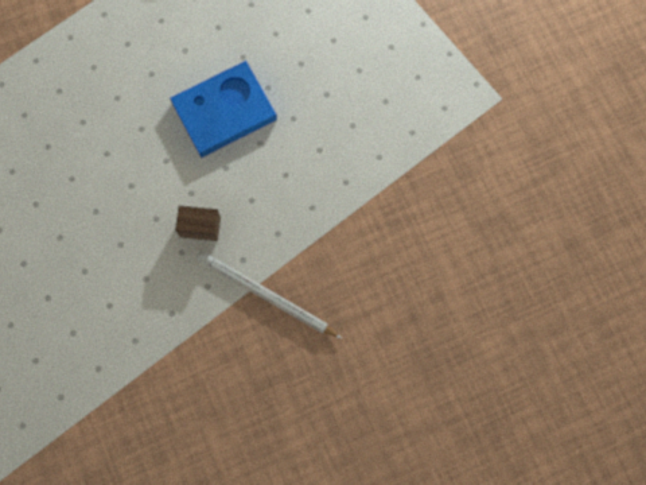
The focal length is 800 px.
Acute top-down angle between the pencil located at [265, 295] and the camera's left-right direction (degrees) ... 30
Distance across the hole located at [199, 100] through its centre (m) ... 0.01
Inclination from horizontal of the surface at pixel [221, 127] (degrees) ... 0
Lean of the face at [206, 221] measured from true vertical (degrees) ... 90
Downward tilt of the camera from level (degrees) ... 77
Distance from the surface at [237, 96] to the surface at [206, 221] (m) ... 0.12
